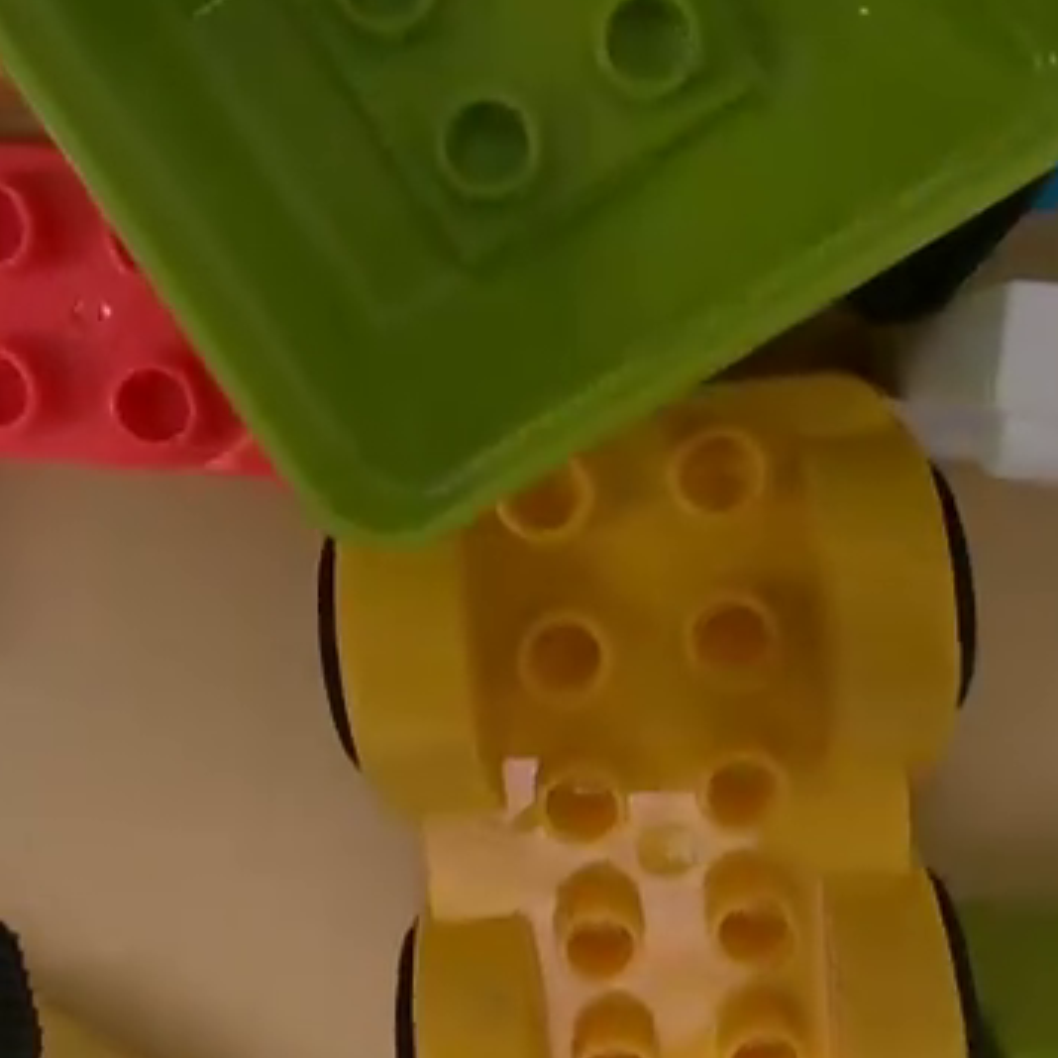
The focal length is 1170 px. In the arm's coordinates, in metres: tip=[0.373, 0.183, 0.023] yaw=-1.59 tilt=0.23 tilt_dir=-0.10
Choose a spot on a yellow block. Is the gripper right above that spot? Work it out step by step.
Yellow block: pixel (652, 702)
Going straight down, the gripper lands at: (588, 849)
Offset right in the picture: about 0.006 m
Offset up in the picture: about 0.016 m
Picture right, in the arm's axes = (cos(yaw), sin(yaw)) = (cos(-1.59), sin(-1.59)) = (-0.019, -1.000)
Picture up, in the arm's axes = (-sin(yaw), cos(yaw)) = (1.000, -0.019)
Move = offset right * picture right + offset up * picture up = 0.006 * (-0.019, -1.000) + 0.016 * (1.000, -0.019) = (0.016, -0.006) m
Target = tip + move = (0.373, 0.183) + (0.016, -0.006) = (0.389, 0.177) m
Length of the move = sqrt(0.016^2 + (-0.006)^2) = 0.017 m
Lined up (within 0.02 m)? 0.017 < 0.02, so yes
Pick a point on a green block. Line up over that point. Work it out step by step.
Green block: pixel (479, 132)
Going straight down, the gripper lands at: (588, 849)
Offset right in the picture: about -0.009 m
Offset up in the picture: about 0.069 m
Picture right, in the arm's axes = (cos(yaw), sin(yaw)) = (cos(-1.59), sin(-1.59)) = (-0.019, -1.000)
Picture up, in the arm's axes = (-sin(yaw), cos(yaw)) = (1.000, -0.019)
Move = offset right * picture right + offset up * picture up = -0.009 * (-0.019, -1.000) + 0.069 * (1.000, -0.019) = (0.069, 0.008) m
Target = tip + move = (0.373, 0.183) + (0.069, 0.008) = (0.442, 0.191) m
Length of the move = sqrt(0.069^2 + 0.008^2) = 0.069 m
Lined up already (within 0.02 m)? 0.069 >= 0.02, so no
